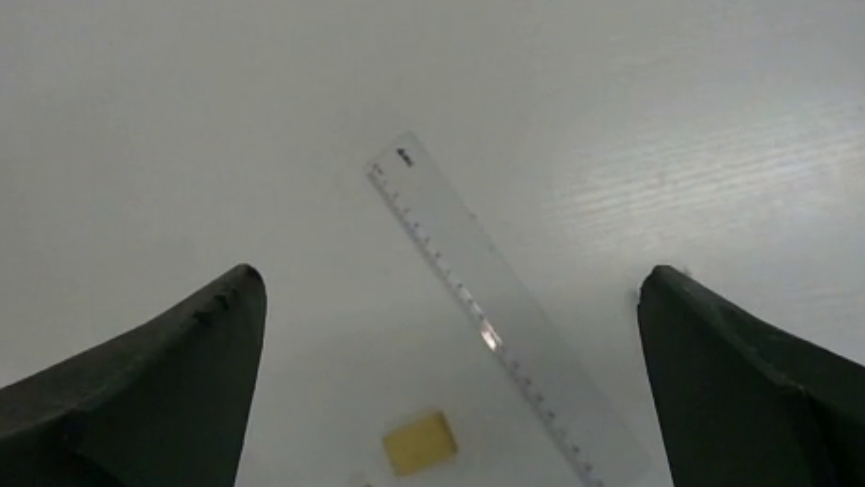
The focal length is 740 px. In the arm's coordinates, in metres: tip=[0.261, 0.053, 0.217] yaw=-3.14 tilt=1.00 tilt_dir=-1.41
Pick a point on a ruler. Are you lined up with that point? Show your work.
Ruler: pixel (519, 337)
Spot straight below the gripper: (569, 270)
Gap right in the image ≈ -0.026 m
Gap up in the image ≈ -0.034 m
Image right, in the arm's axes = (cos(yaw), sin(yaw)) = (cos(-3.14), sin(-3.14)) = (-1.000, -0.002)
Image up, in the arm's axes = (-sin(yaw), cos(yaw)) = (0.002, -1.000)
Move = gap right · image right + gap up · image up = -0.026 · (-1.000, -0.002) + (-0.034) · (0.002, -1.000) = (0.026, 0.034) m
Target = tip + move = (0.261, 0.053) + (0.026, 0.034) = (0.287, 0.087) m
Length of the move = √(0.026² + 0.034²) = 0.043 m
Lined up (within 0.02 m)? 0.043 ≥ 0.02, so no
